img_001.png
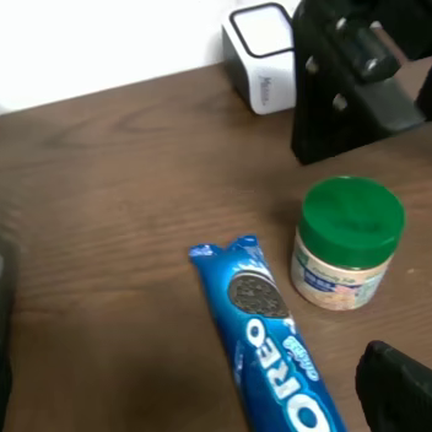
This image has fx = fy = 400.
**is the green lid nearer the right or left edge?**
right

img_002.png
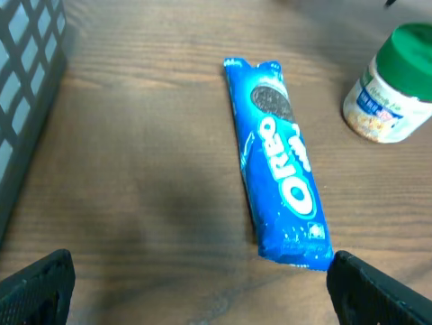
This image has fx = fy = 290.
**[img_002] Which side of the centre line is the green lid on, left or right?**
right

